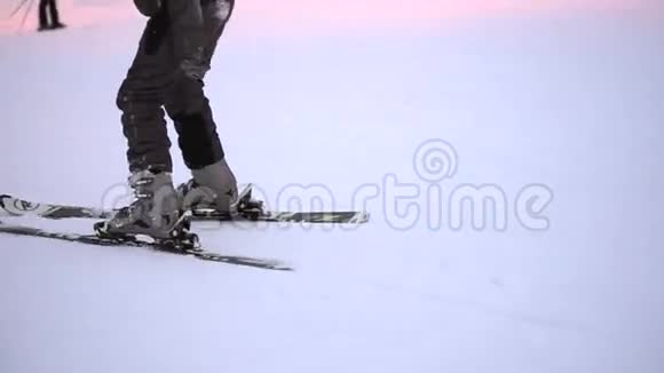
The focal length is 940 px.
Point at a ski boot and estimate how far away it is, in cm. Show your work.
Pixel: (151, 215)
Opposite edges: (96, 223), (189, 222)
Span in pixels = sqrt((189 - 96)^2 + (223 - 222)^2) = 93 px
Actual span ≈ 32.0 cm
Depth = focal length * actual span / span in pixels = 940 * 32.0 / 93 = 323.4 cm
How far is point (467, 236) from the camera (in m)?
3.286
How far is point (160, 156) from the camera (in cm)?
326.9
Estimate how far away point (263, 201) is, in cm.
362.5
